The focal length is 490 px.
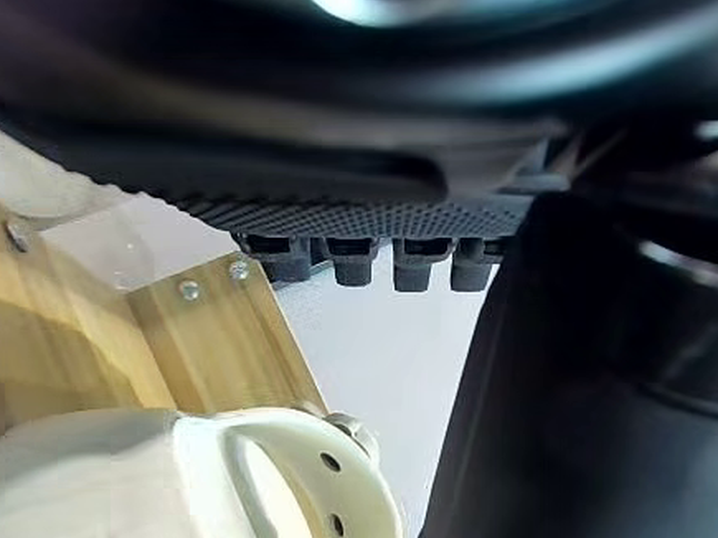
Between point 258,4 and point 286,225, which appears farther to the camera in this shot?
point 286,225

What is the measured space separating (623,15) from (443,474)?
59 mm

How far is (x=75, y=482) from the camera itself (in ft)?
0.315

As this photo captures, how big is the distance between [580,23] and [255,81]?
0.029m

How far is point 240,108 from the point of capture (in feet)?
0.165

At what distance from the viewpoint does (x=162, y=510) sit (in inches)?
3.86

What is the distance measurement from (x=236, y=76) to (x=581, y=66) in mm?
31

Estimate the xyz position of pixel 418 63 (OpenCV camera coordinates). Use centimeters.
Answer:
(0.5, -1.8, 4.6)

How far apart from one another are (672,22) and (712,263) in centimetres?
2.4

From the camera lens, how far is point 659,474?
0.150 feet

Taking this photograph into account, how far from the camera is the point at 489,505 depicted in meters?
0.057

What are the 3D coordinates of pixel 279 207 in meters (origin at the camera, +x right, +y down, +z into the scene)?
(-0.011, -0.009, 0.075)

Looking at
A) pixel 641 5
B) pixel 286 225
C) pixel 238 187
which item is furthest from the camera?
pixel 286 225

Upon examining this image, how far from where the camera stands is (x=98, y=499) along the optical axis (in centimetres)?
9.5

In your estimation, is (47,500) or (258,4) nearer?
(258,4)

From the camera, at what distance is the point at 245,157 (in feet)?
0.186

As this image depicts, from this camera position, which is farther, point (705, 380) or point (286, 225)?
point (286, 225)

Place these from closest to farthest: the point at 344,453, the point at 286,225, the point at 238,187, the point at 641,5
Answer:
the point at 641,5
the point at 238,187
the point at 286,225
the point at 344,453

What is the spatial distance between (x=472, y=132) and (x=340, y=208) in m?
0.028

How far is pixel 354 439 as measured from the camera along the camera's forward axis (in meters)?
0.202

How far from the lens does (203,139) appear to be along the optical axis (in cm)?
5.4

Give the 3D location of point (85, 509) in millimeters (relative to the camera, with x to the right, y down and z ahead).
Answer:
(-53, 46, 94)
